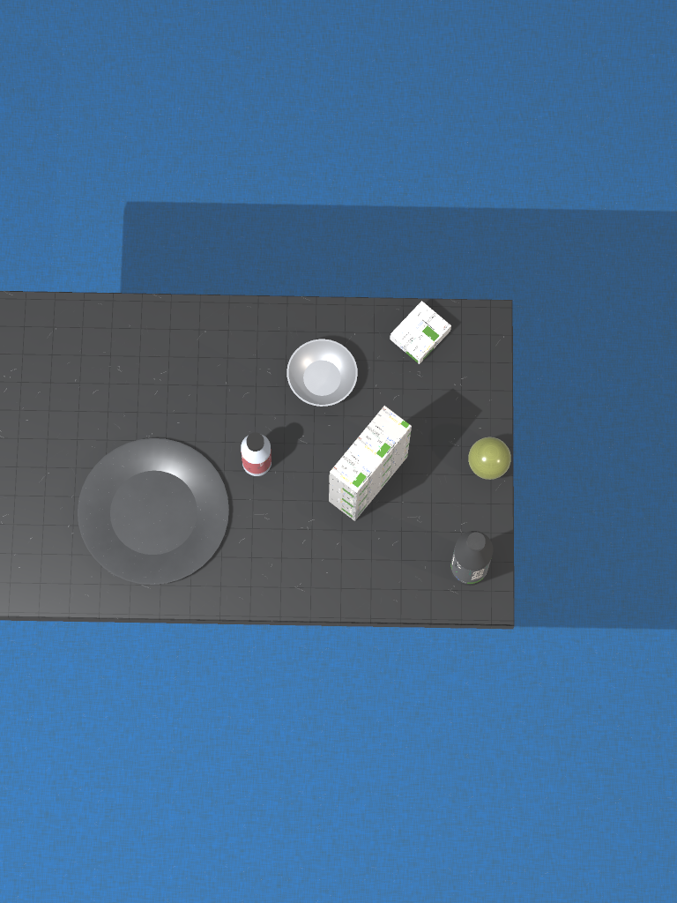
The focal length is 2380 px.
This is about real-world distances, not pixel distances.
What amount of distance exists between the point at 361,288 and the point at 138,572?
4.417 feet

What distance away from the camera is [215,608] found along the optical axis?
406.5 cm

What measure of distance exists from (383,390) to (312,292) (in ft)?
3.545

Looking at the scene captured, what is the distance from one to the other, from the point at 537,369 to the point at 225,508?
127.8cm

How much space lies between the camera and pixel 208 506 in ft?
13.465

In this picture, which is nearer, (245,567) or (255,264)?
(245,567)

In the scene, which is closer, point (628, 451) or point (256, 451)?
point (256, 451)

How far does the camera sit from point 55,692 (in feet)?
16.300

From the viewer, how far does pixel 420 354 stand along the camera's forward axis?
416.4 centimetres

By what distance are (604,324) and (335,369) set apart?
1188 millimetres

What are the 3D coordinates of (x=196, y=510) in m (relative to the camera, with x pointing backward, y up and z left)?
(-4.109, -0.101, 0.246)

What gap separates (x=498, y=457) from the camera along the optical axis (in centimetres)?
407.2

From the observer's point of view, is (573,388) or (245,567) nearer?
(245,567)

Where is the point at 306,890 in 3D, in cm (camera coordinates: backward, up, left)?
(-486.0, -89.7, 6.6)

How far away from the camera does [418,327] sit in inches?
164.47

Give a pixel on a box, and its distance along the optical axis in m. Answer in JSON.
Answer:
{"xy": [369, 463], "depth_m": 3.942}

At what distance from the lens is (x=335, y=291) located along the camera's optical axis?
522.2 cm

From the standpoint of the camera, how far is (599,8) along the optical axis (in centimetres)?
541.9
